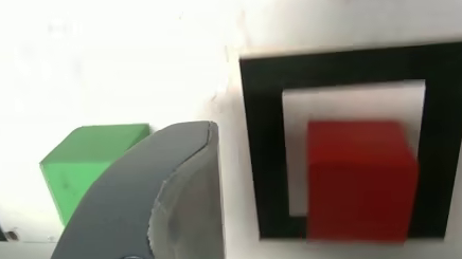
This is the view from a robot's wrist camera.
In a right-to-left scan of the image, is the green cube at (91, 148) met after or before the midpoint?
after
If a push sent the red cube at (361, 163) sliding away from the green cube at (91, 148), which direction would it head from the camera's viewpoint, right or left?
right
